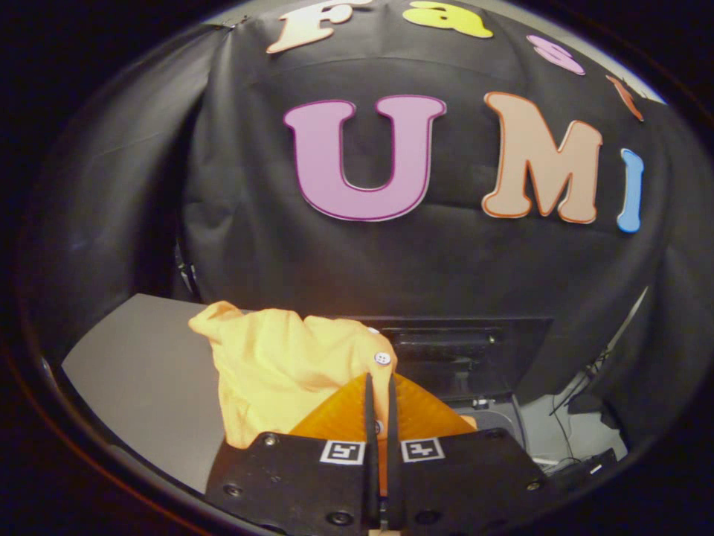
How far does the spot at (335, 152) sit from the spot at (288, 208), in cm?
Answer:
Roughly 16.9cm
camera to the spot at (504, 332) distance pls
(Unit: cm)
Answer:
Roughly 27.3cm
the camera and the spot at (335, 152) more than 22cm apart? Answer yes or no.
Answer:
Yes
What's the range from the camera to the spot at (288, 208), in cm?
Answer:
Roughly 50.5cm
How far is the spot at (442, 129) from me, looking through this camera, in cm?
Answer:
Roughly 35.8cm
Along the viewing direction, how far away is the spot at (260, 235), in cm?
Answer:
Roughly 54.8cm
